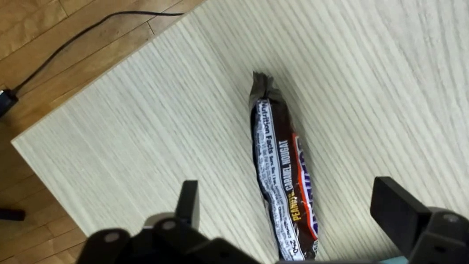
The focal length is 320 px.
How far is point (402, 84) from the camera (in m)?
0.197
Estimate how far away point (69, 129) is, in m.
0.233
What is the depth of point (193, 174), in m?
0.233
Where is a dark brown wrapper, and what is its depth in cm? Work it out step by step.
Position in the image: (282, 176)
Endpoints: (255, 173), (304, 160)
Span in pixels = √((304 − 255)² + (173 − 160)²) = 51 px
True span ≈ 3.2 cm
Depth = focal length × true span / span in pixels = 320 × 3.2 / 51 = 20.1 cm
